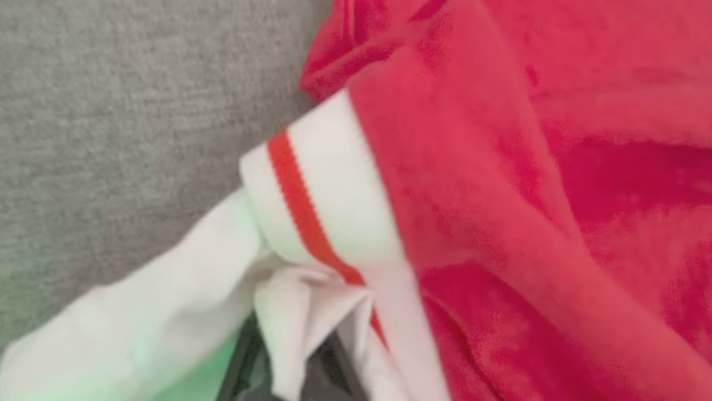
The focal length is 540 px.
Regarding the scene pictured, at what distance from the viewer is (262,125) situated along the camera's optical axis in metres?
0.100

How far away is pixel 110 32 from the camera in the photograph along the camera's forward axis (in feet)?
0.297

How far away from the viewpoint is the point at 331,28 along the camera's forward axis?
103 mm

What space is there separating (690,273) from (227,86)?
0.368 feet

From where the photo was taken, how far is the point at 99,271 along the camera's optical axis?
0.086 meters

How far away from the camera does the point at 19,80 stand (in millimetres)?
84

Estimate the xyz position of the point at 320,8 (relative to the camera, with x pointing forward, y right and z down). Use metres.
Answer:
(0.106, -0.007, -0.037)

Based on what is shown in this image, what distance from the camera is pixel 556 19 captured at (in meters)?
0.130

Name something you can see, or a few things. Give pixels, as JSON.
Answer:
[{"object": "white sleeve", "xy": [106, 379]}]

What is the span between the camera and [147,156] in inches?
3.57

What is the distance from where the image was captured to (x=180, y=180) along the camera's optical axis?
0.303ft

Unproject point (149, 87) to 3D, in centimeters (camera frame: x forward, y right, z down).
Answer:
(9.2, -3.6, -2.0)

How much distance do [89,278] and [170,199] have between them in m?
0.019

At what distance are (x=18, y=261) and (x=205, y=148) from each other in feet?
0.119
